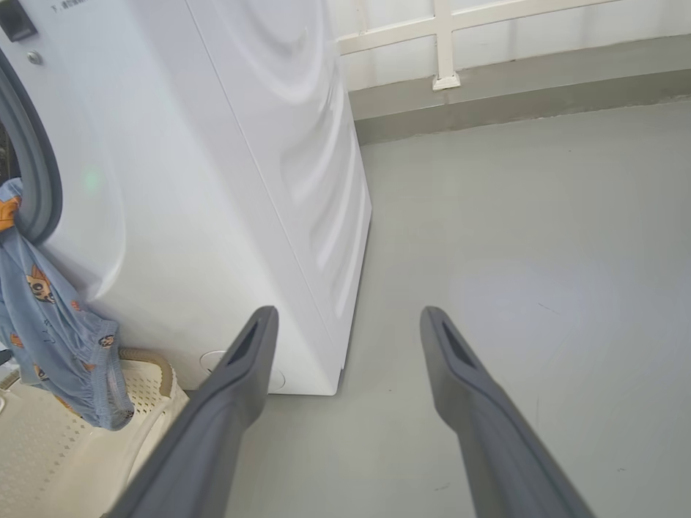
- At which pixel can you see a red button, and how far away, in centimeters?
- I don't see the red button anywhere in the frame.
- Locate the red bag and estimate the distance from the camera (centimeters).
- I'd need a view that shows the red bag, and this one doesn't.
- Range to the spot at pixel (580, 248)?
- Depth: 51.0 cm.
- What's the camera depth reading for the grey gasket?
- Around 24.6 cm.
- Can you see the washer?
- yes
